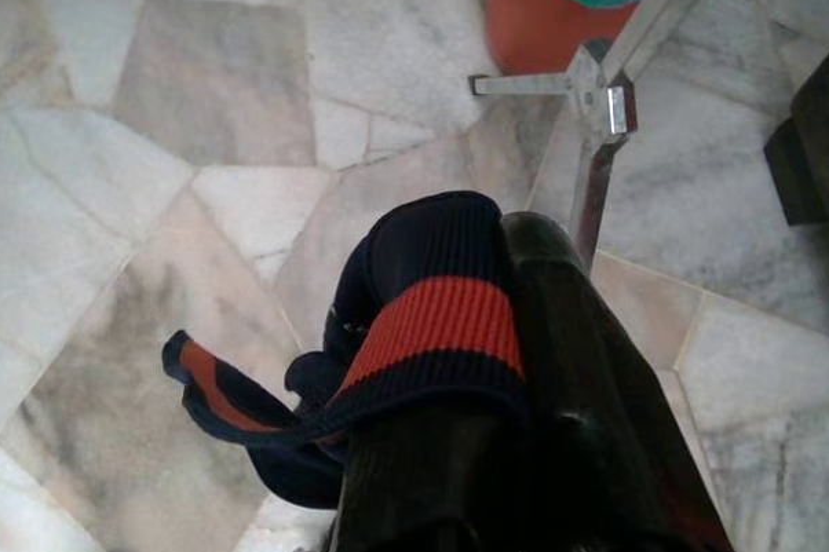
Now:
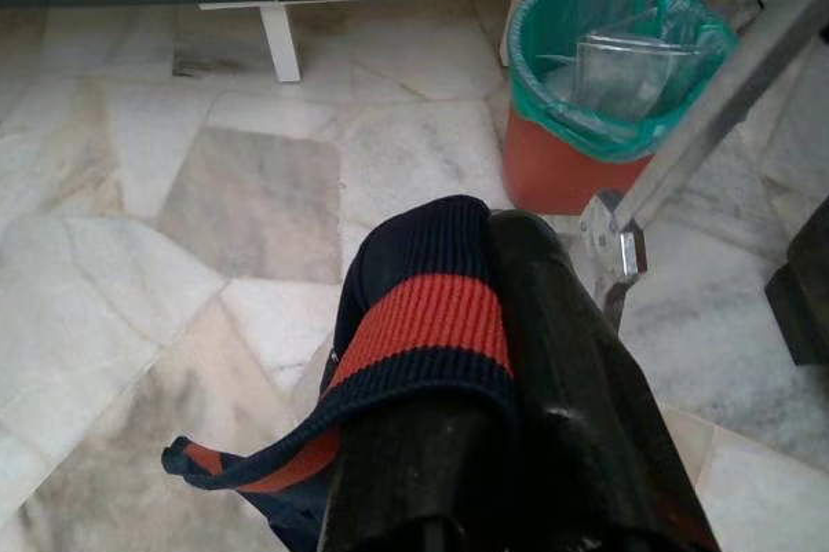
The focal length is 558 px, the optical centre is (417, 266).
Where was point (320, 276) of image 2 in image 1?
[294, 158]
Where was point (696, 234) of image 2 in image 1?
[694, 91]
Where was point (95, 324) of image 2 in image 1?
[63, 223]
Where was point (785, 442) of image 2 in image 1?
[771, 302]
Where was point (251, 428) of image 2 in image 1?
[237, 319]
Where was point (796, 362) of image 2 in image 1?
[789, 223]
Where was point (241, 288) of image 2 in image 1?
[212, 177]
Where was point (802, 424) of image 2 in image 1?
[789, 284]
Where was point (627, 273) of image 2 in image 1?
[615, 132]
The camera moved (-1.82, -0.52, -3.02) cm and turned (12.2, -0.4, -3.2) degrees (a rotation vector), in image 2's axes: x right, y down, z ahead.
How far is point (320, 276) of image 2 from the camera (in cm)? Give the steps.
Match in image 1: (294, 158)
Lens distortion: small
With the camera's turn undone = (294, 158) rotated by (-12.2, 0.4, 3.2) degrees = (303, 272)
Shift in x = 303 − 320 = -17 px
Pixels from centre = 303 − 417 = -114 px
Depth = (focal length × move right − pixels from centre × move ahead) ÷ shift = (558 × (-1.82) − (-114) × (-3.02)) ÷ (-17) = (-1015.56 − 344.28) ÷ (-17) = -1359.84 ÷ (-17) = 80.0 cm
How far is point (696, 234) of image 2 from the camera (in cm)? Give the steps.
Match in image 1: (694, 91)
Lens distortion: small
With the camera's turn undone = (694, 91) rotated by (-12.2, 0.4, 3.2) degrees = (694, 230)
Shift in y = 230 − 234 = -4 px, too small to triangulate
Depth by eye ≈ 86.0 cm
